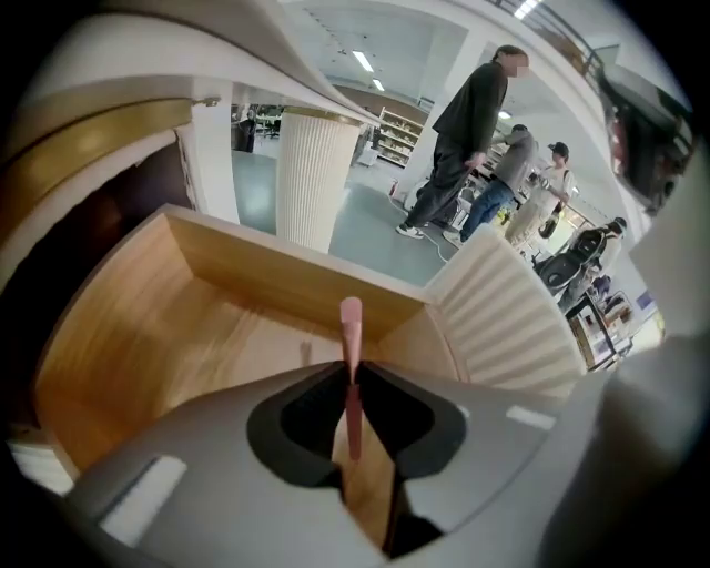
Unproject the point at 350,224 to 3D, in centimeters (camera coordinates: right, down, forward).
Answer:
(-3.7, -50.6, 138.1)

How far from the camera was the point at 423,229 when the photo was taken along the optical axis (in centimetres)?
176.5

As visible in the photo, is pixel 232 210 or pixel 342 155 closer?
pixel 342 155

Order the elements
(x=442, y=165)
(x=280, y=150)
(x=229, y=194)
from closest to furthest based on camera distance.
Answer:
(x=280, y=150) → (x=229, y=194) → (x=442, y=165)

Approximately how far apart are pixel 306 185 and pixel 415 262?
101.7cm

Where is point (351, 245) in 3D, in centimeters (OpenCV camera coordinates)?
(-2.4, -27.7, 119.4)

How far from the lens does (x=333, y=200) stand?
2.200ft

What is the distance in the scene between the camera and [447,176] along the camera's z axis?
106.7cm

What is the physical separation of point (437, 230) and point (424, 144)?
112.4 centimetres

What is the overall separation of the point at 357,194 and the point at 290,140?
1.579m

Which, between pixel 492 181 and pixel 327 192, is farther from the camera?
pixel 492 181

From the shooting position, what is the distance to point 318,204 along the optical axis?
63.1cm

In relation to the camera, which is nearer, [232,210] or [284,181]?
[284,181]

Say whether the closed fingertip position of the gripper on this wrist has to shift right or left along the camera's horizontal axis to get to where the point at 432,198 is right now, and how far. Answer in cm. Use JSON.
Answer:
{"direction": "right", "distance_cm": 64.5}

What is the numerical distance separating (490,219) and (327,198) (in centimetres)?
202.2

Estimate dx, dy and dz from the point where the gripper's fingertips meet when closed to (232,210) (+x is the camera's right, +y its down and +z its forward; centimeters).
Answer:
(-59.0, -40.6, 55.1)

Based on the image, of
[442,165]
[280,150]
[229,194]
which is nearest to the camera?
[280,150]

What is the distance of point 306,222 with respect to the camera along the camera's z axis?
67.2 cm

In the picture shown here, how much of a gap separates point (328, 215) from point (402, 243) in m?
0.883

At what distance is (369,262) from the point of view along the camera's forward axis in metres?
1.135

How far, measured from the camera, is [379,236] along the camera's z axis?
1.380 metres

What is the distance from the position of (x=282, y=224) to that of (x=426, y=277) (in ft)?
3.395

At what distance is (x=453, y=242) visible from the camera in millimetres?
1744

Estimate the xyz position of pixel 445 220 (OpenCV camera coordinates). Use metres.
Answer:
(1.154, -0.811, 1.904)

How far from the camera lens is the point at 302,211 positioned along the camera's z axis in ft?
2.064

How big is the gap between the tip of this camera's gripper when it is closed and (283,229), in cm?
74.4
